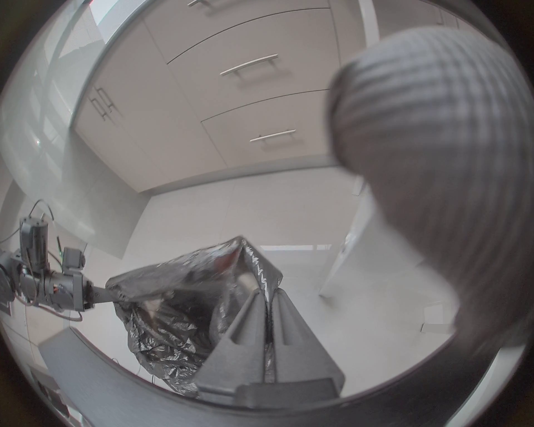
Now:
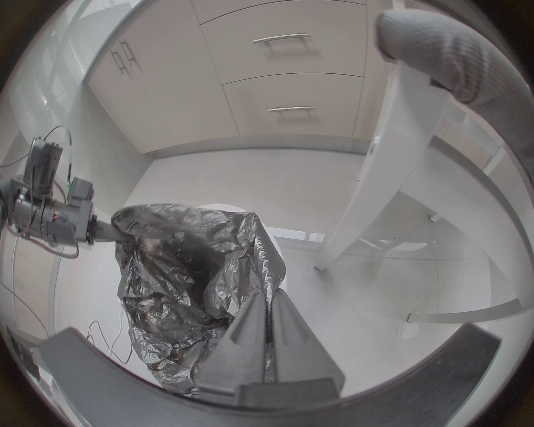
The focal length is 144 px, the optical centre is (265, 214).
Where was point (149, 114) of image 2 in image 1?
[138, 156]
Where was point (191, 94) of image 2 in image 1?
[173, 134]
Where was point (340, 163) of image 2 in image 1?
[333, 179]
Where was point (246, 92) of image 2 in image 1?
[225, 125]
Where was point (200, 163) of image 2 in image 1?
[194, 197]
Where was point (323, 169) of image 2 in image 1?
[316, 189]
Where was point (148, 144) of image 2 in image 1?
[142, 184]
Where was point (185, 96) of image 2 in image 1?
[167, 136]
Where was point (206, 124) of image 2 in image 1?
[193, 161]
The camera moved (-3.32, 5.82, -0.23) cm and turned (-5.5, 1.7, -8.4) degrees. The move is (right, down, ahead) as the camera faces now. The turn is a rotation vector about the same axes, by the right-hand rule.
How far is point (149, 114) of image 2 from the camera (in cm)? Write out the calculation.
In image 1: (138, 156)
Lens distortion: too large to triangulate
Depth: about 48.9 cm
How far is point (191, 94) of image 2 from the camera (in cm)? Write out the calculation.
In image 1: (173, 134)
Lens distortion: too large to triangulate
Depth: about 41.1 cm
